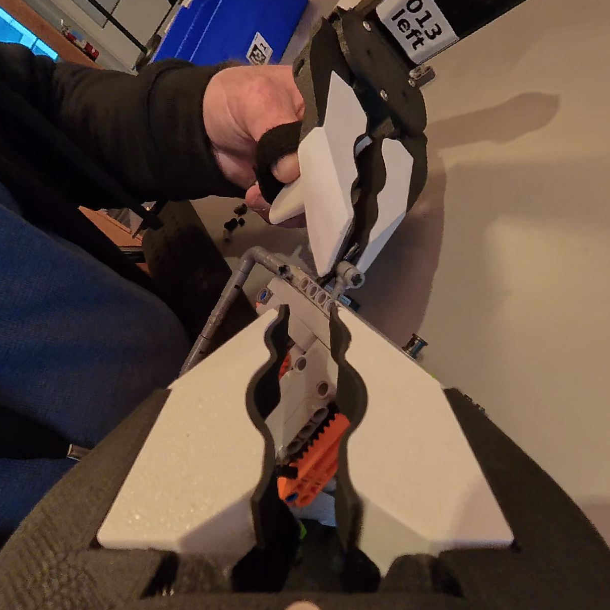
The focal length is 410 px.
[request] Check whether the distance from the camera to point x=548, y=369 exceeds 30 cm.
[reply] Nope.
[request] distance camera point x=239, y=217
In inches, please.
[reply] 19 in.
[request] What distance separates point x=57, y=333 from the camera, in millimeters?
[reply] 229 mm.
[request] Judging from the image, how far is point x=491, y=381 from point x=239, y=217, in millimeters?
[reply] 356 mm.
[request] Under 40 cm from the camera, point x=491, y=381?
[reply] Yep.
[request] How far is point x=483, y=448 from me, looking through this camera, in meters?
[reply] 0.08 m.
